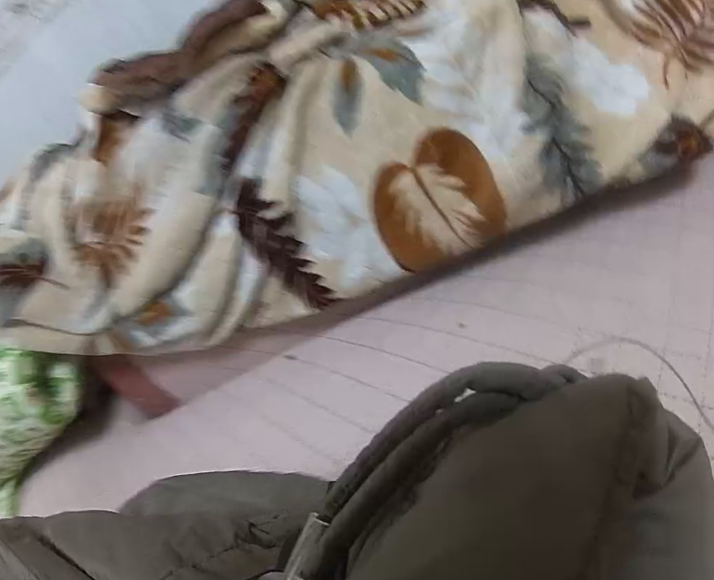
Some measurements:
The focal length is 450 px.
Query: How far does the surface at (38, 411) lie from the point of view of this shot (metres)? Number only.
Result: 0.400
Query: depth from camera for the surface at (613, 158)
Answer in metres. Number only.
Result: 0.321
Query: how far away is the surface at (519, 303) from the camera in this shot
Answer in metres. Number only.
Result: 0.358
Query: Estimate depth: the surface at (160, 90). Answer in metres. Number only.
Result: 0.436
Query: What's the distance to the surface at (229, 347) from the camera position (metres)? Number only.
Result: 0.465
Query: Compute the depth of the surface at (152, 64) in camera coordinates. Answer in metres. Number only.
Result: 0.435
